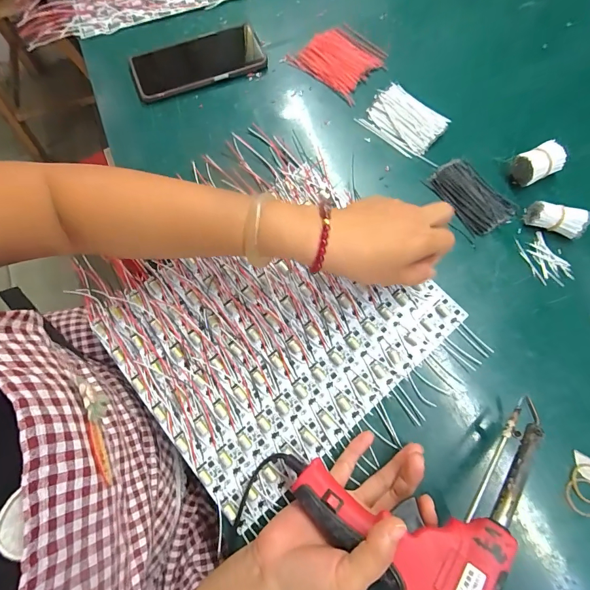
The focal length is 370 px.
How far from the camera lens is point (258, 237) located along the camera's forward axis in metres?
0.301

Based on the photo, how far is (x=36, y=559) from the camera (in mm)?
169

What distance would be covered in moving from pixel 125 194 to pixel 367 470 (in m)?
0.311

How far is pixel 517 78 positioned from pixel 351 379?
1.352 ft

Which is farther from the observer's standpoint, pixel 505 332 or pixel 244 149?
pixel 244 149

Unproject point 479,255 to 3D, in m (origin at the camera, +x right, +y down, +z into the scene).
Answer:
(0.194, -0.041, 0.388)

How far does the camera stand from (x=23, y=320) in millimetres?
243

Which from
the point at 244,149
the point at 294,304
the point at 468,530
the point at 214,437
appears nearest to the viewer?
the point at 468,530

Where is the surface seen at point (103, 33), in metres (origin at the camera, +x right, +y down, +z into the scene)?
(-0.261, -0.355, 0.502)

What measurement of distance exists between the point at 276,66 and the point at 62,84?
142.3cm

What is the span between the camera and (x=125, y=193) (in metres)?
0.296

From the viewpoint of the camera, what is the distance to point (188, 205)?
0.297 meters

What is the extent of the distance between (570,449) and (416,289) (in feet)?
0.631

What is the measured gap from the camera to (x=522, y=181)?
39.6cm

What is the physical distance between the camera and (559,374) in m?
0.348

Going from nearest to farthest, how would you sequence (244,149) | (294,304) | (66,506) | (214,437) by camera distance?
(66,506) → (214,437) → (294,304) → (244,149)

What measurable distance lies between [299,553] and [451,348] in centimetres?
22.0

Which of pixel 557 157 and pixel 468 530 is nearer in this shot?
pixel 468 530

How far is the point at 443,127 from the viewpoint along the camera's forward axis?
1.399 feet

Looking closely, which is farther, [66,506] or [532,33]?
[532,33]

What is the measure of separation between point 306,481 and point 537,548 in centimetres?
20.5

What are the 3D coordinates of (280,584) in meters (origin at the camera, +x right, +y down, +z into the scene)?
(-0.010, 0.202, 0.258)

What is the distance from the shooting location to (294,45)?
48.6 centimetres
